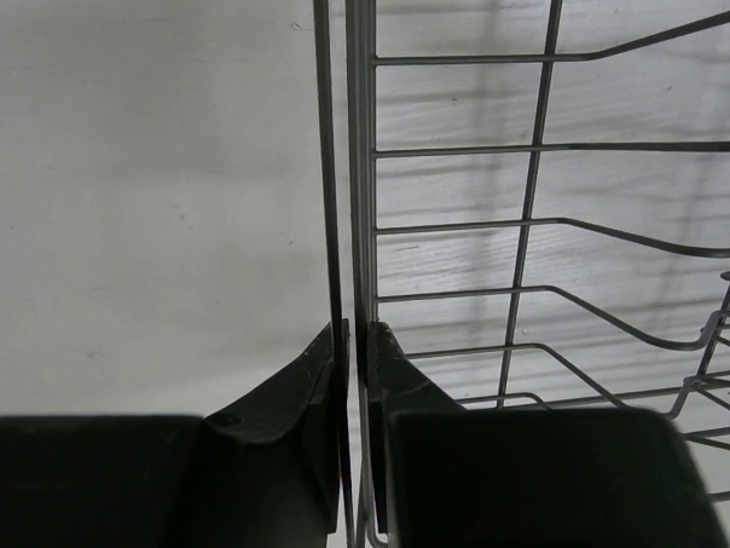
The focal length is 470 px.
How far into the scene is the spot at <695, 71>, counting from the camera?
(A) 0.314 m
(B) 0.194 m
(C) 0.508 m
B
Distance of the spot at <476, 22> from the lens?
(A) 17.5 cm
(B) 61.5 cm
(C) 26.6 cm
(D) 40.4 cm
A
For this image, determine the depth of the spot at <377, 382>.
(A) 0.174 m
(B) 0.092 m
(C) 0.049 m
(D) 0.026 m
B
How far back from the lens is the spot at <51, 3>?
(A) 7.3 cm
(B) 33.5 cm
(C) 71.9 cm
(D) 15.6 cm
D
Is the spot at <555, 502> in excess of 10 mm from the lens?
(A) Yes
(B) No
A
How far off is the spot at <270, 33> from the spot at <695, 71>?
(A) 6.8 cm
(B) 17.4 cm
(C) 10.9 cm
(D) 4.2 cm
B
